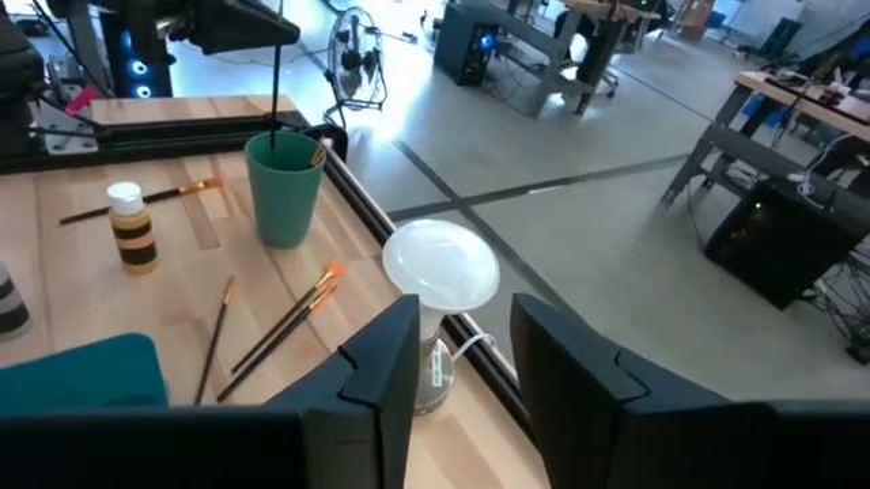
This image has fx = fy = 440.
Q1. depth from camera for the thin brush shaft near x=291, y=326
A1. approx. 18.1 inches

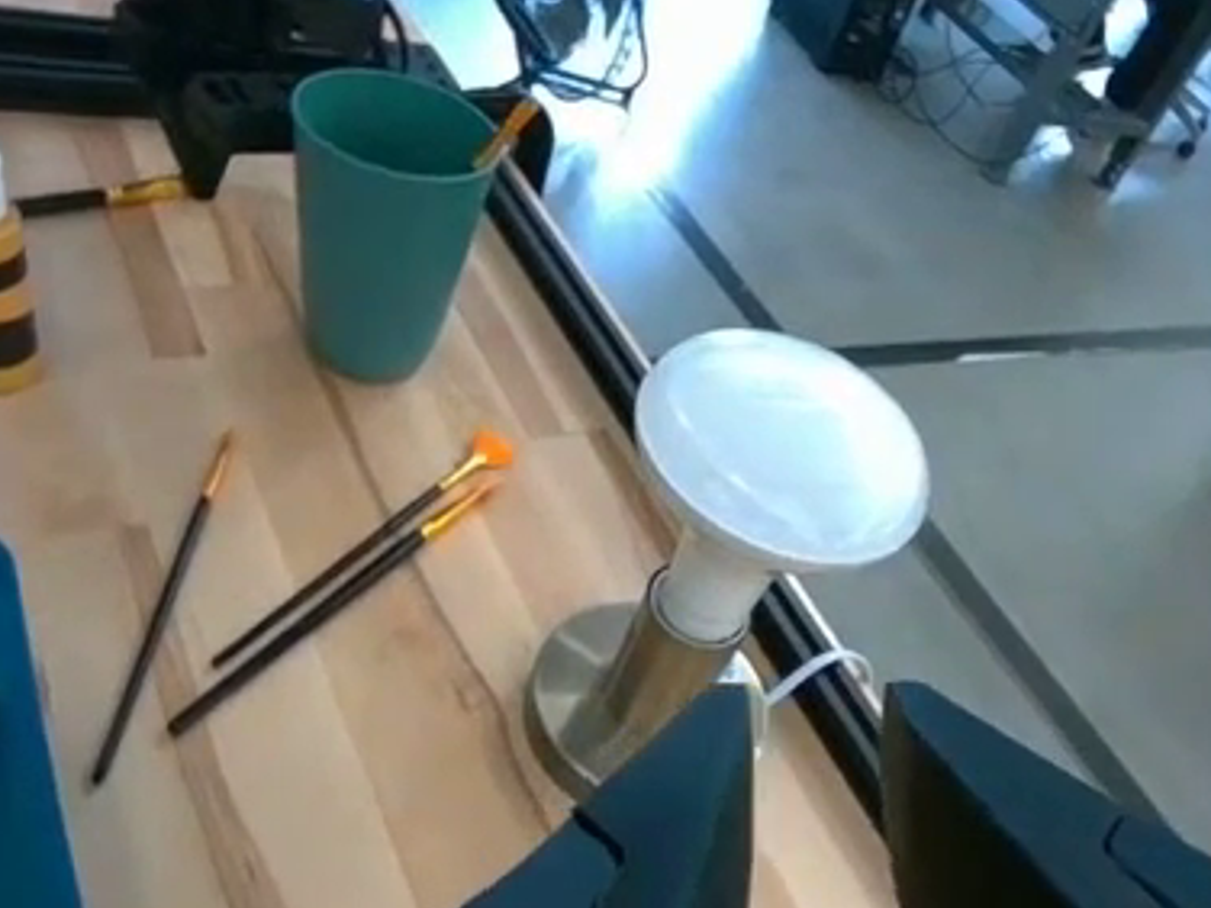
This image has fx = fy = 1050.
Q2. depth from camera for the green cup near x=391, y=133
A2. approx. 18.7 inches

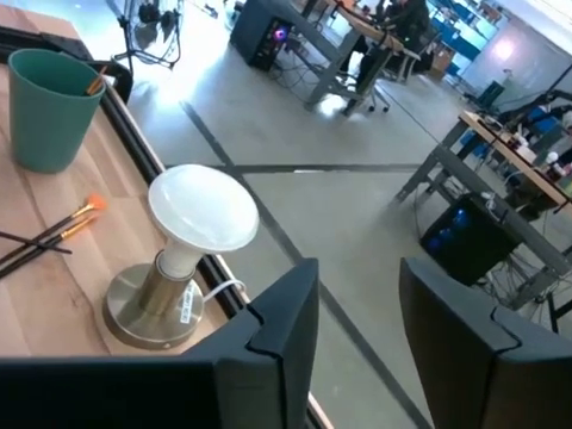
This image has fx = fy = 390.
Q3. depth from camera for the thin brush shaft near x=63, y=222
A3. approx. 16.8 inches

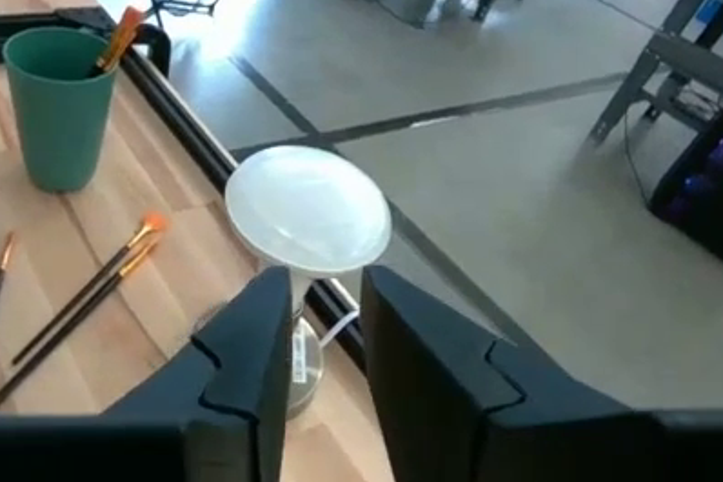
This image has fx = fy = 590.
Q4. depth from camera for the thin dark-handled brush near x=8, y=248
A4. approx. 18.1 inches

